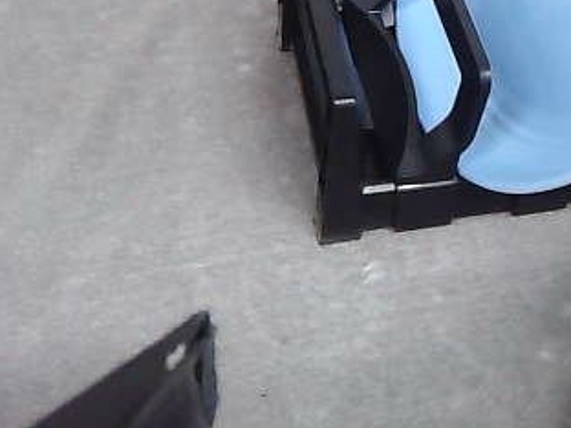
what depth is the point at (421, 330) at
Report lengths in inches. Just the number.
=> 12.1
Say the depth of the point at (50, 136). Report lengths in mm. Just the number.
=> 358
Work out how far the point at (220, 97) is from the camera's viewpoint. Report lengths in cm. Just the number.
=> 37.2
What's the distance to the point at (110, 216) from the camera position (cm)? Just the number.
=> 33.5
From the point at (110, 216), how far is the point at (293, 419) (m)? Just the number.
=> 0.107
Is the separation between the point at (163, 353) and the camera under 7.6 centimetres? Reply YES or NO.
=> NO
